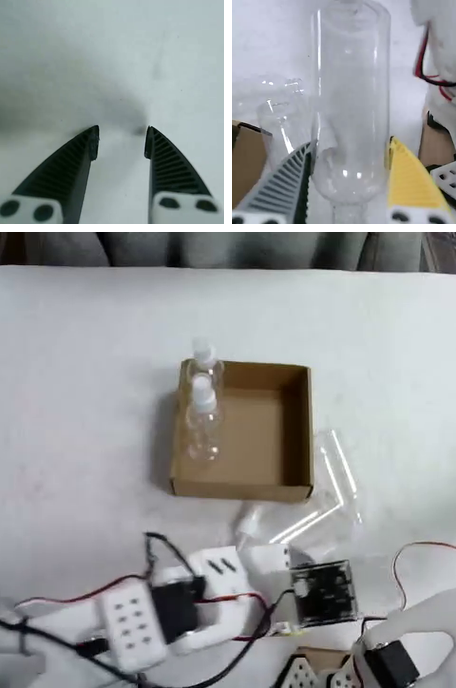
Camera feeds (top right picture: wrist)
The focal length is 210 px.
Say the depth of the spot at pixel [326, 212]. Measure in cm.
20.2 cm
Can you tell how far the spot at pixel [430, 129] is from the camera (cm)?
20.4 cm
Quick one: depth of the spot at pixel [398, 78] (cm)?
23.8 cm
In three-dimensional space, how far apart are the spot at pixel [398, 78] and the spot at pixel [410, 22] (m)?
0.084 m
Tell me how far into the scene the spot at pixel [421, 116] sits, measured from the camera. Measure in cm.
21.7 cm
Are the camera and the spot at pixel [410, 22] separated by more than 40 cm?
no
